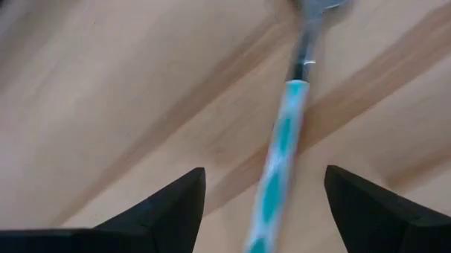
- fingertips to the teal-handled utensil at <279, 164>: 0.8 cm
